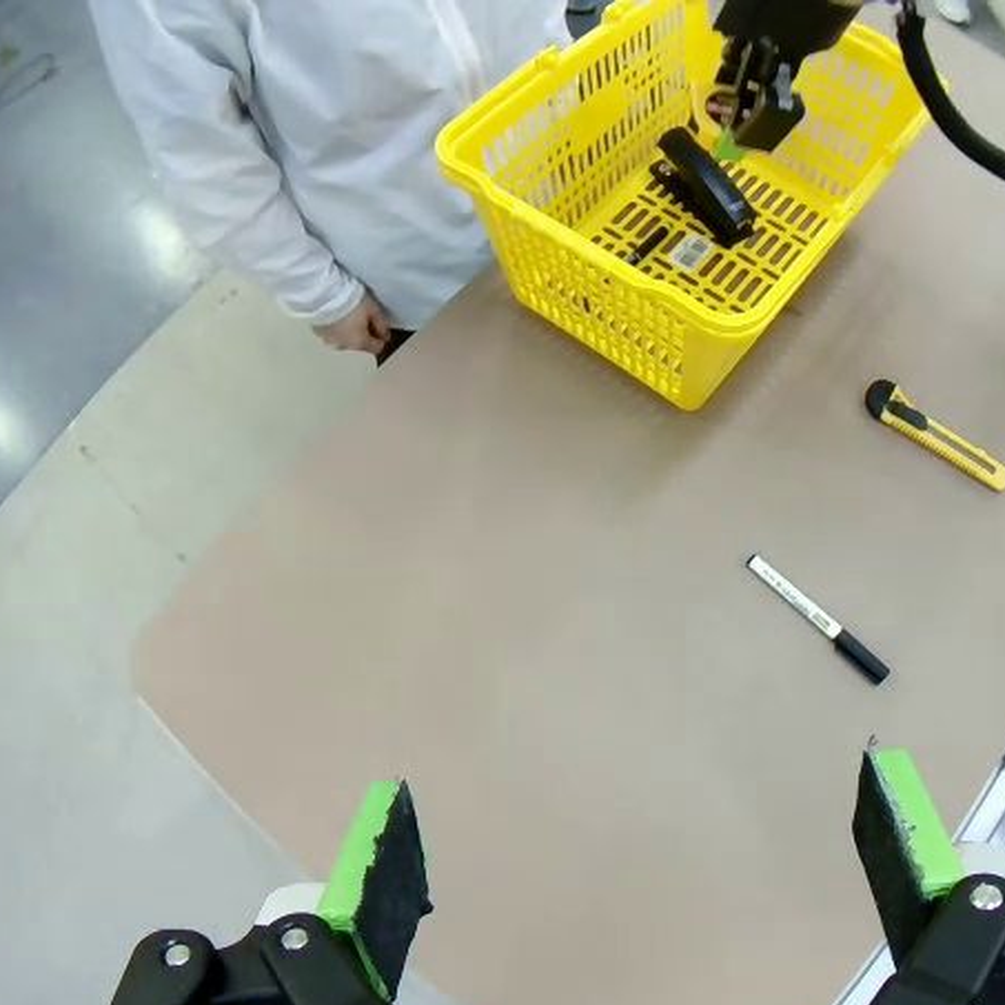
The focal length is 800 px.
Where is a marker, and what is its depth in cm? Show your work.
Position in the image: (797, 600)
Endpoints: (753, 558), (883, 678)
Size in the image = √((883 − 753)² + (678 − 558)²) = 177 px
Actual size ≈ 13.6 cm
Depth = focal length × actual size / size in the image = 800 × 13.6 / 177 = 61.5 cm
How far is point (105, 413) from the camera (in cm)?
163.3
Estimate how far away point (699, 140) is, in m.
0.728
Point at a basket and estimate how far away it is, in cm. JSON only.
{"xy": [551, 154], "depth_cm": 58.9}
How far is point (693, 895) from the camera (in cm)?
52.8
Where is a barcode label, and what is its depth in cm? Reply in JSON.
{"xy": [695, 249], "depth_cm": 68.4}
